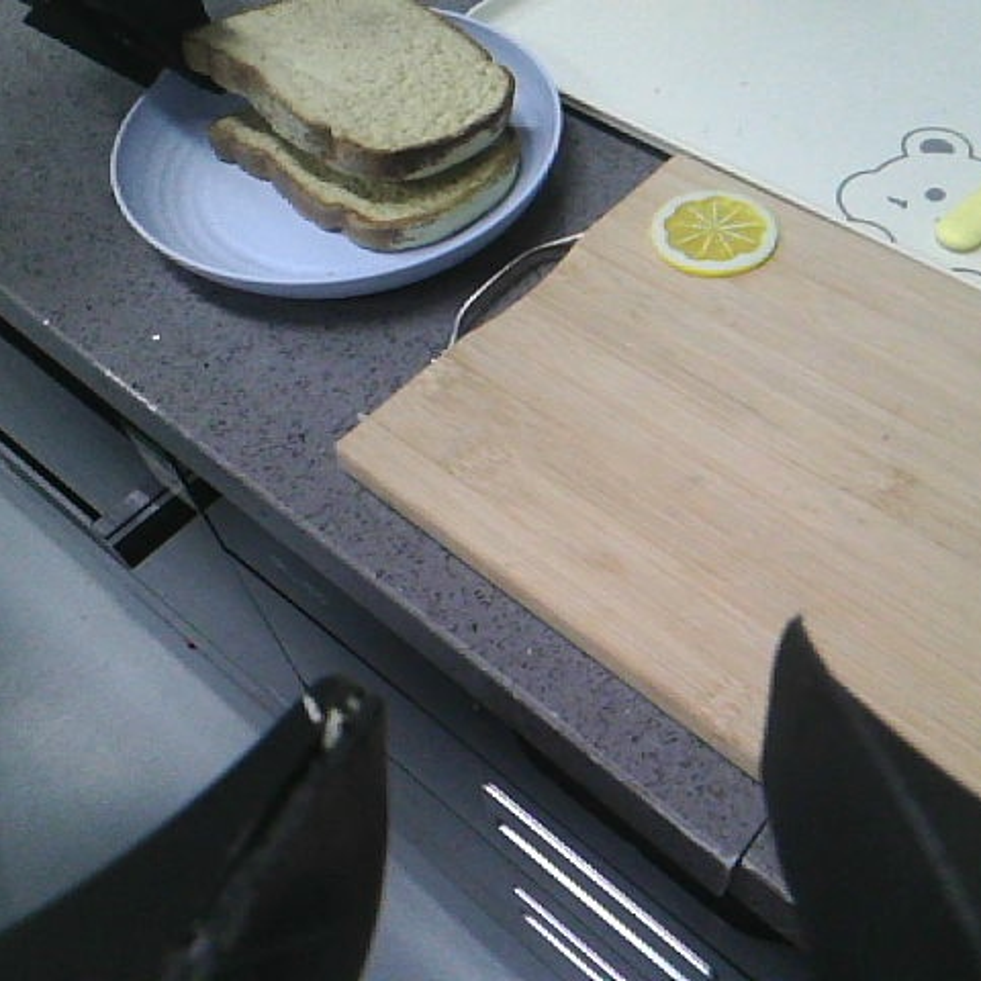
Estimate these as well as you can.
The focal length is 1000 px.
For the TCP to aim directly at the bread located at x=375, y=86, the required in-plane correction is 8.7 centimetres to the left and 7.1 centimetres up.
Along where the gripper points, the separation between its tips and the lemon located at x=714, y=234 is 37.7 centimetres.
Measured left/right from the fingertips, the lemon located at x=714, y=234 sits 7.1 centimetres to the right.
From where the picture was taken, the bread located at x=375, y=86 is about 47.7 centimetres away.
